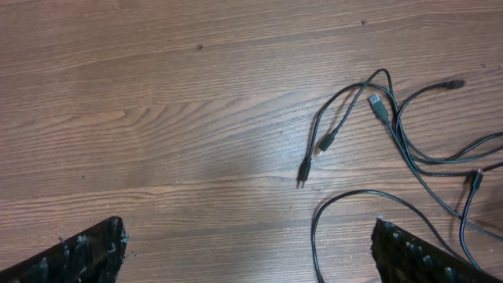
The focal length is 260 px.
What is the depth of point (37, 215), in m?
0.391
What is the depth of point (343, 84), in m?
0.395
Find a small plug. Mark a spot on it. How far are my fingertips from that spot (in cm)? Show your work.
Where the fingertips would meet: pixel (249, 232), depth ≈ 9.5 cm
Small plug: pixel (376, 103), depth ≈ 38.7 cm
Forward = object depth − fingertip depth = 38.7 − 9.5 = 29.2 cm
Right of the fingertips ≈ 18.9 cm
Down from the fingertips ≈ -9.2 cm
Distance = √(forward² + right² + down²) = √(29.2² + 18.9² + (-9.2)²) = 36.0 cm
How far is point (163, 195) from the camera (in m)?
0.386
